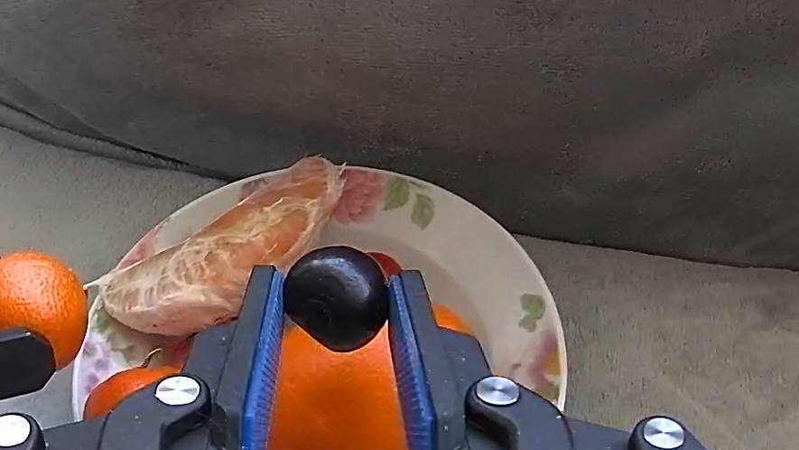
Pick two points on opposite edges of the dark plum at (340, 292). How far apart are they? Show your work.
Real span ≈ 2.3 cm
Edge pixels: (307, 334), (370, 256)
Span in pixels = √((370 − 307)² + (334 − 256)²) = 100 px
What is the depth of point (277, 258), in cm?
19.1
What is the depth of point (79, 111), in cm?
30.1
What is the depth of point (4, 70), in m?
0.301
